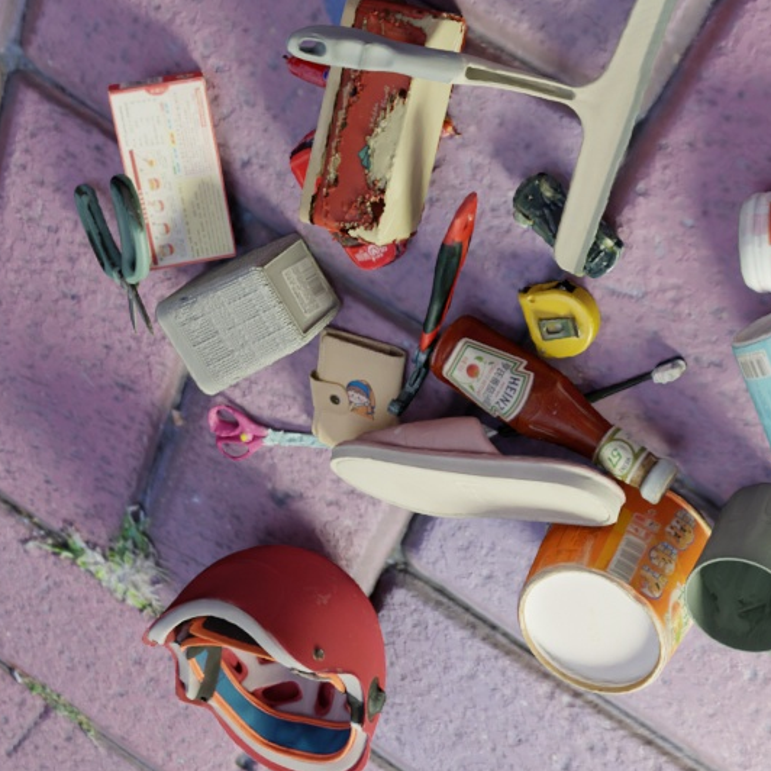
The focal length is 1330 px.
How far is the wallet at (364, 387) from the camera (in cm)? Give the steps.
Opposite edges: (329, 327), (329, 447)
Actual size across the line of sight ~ 10.3 cm
Size in pixels = 447 - 327 = 120 px
Depth = focal length * actual size / size in pixels = 1330 * 10.3 / 120 = 114.2 cm
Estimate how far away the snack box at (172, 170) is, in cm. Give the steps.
Opposite edges: (155, 80), (190, 264)
Actual size across the line of sight ~ 15.3 cm
Size in pixels = sqrt((190 - 155)**2 + (264 - 80)**2) = 187 px
Depth = focal length * actual size / size in pixels = 1330 * 15.3 / 187 = 108.8 cm
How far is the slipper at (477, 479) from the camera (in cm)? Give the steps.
Opposite edges: (330, 468), (618, 484)
Actual size across the line of sight ~ 23.0 cm
Size in pixels = sqrt((618 - 330)**2 + (484 - 468)**2) = 288 px
Depth = focal length * actual size / size in pixels = 1330 * 23.0 / 288 = 106.2 cm
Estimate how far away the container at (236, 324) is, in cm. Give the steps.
Opposite edges: (175, 352), (322, 270)
Actual size across the line of sight ~ 13.9 cm
Size in pixels = sqrt((322 - 175)**2 + (352 - 270)**2) = 168 px
Depth = focal length * actual size / size in pixels = 1330 * 13.9 / 168 = 110.0 cm
